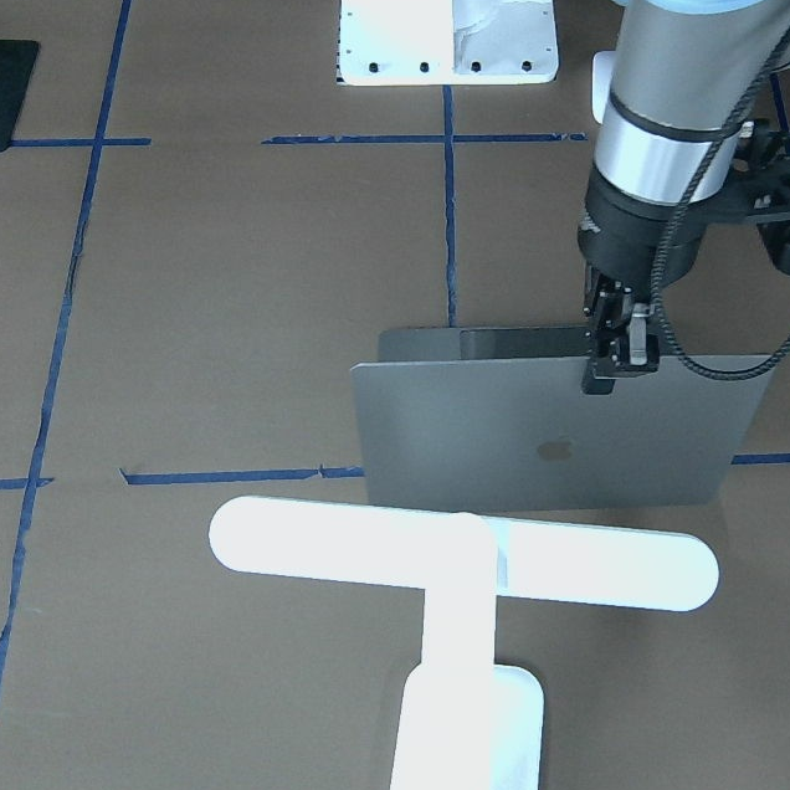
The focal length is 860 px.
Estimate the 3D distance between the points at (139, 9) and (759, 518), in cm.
94.5
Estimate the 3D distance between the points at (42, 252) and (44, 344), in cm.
11.2
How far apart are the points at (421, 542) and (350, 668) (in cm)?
34.7
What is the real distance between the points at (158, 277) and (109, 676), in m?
0.398
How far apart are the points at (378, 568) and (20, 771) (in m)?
0.477
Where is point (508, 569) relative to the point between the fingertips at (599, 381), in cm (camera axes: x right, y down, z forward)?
-6.5, 9.9, -16.0
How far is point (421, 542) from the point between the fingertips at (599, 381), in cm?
21.1
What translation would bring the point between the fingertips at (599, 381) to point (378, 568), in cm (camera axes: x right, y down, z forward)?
-13.6, 9.8, -16.1
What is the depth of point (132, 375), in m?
0.859
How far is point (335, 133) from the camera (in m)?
0.998
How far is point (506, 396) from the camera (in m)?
0.621
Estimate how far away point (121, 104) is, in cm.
99.9
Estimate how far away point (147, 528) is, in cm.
80.0
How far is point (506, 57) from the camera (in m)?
1.030
